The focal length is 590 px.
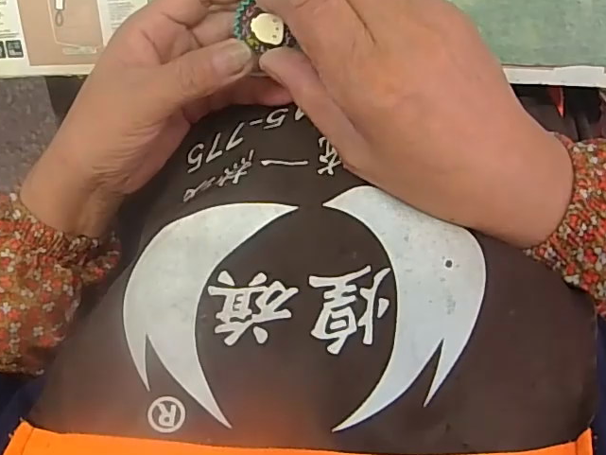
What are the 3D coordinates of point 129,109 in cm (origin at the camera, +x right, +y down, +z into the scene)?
(-8.3, -5.7, 26.8)

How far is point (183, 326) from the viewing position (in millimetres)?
242

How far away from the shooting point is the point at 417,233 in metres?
0.247

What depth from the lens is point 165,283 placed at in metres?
0.254

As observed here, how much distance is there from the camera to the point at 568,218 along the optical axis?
0.808 feet

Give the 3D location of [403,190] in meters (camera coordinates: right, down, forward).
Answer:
(0.043, -0.015, 0.245)

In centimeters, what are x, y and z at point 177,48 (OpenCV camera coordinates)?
(-6.4, -9.3, 29.0)

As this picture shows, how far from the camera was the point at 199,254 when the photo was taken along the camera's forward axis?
26.6 cm

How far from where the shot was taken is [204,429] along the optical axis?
22.0cm

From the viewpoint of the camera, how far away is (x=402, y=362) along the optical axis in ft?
0.745

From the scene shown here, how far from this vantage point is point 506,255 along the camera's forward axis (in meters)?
0.247

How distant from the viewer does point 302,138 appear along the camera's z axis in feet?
0.953
